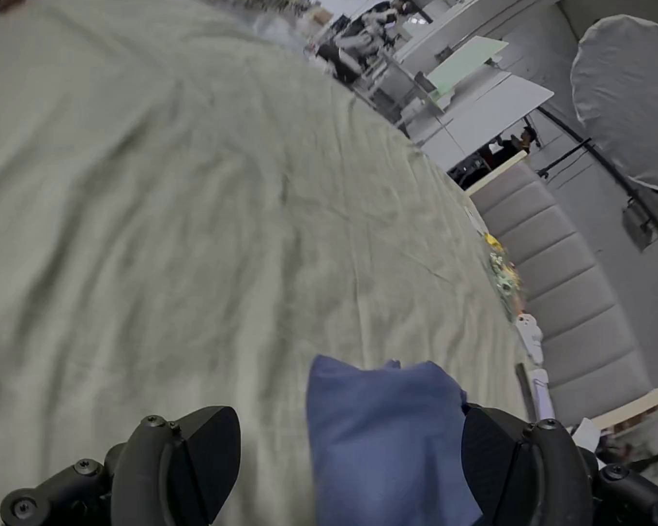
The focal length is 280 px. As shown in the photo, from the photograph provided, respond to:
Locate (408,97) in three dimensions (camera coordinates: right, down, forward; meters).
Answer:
(1.379, -3.084, 4.367)

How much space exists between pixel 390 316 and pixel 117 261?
0.822 feet

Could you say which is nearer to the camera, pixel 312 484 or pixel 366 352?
pixel 312 484

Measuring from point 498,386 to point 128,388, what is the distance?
0.521 metres

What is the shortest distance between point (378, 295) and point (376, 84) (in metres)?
4.395

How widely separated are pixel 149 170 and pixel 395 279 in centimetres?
28.5

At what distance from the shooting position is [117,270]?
132 millimetres

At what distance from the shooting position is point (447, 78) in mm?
3183

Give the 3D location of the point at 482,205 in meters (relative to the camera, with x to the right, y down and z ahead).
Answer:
(0.710, -0.281, 1.148)

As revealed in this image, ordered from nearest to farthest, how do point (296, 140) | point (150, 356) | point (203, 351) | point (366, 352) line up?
point (150, 356), point (203, 351), point (366, 352), point (296, 140)

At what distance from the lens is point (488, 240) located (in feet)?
2.994

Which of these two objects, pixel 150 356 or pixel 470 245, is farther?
pixel 470 245

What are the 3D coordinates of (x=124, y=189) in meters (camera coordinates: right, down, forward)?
(-0.145, -0.054, 0.158)

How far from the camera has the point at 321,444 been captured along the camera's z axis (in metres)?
0.153

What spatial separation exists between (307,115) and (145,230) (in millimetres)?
381

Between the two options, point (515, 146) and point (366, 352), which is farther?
point (515, 146)

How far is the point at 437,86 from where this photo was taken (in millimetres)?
3259

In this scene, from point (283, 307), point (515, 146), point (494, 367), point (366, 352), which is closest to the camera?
point (283, 307)

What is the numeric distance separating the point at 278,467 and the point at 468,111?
12.541 ft

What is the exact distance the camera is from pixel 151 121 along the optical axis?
20.5cm

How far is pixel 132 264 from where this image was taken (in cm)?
14.0

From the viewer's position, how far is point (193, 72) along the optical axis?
29.5 centimetres

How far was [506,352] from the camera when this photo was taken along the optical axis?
0.509 meters
